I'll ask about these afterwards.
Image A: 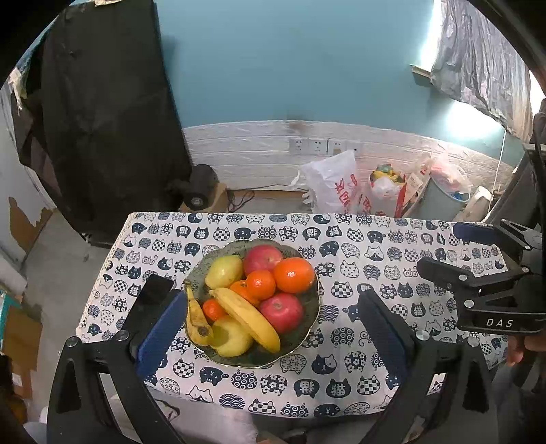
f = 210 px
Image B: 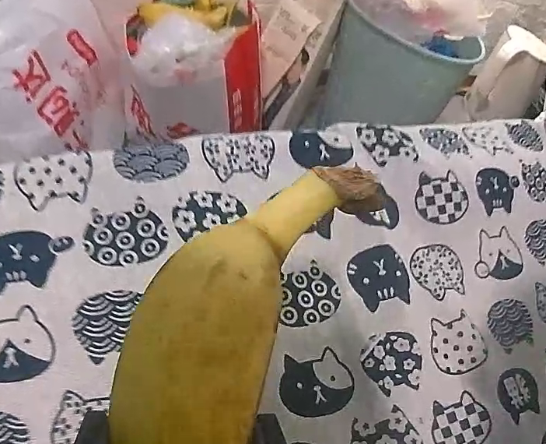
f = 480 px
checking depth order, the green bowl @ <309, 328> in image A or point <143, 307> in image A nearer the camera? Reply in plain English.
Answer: The closer one is the green bowl @ <309, 328> in image A.
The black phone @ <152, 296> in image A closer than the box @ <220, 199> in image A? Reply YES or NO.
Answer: YES
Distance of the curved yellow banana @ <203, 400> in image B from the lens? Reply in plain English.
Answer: Roughly 9.5 cm.
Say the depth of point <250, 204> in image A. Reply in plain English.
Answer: 108.3 cm or so.
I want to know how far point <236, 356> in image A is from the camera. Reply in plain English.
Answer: Somewhere near 27.5 cm.
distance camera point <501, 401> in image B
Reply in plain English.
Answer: It's about 24.1 cm away.
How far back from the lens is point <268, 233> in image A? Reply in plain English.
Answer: It's about 46.3 cm away.
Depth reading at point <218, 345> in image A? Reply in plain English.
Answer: I'd say 27.3 cm.
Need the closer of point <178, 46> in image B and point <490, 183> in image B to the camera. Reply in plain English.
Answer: Point <490, 183> in image B.
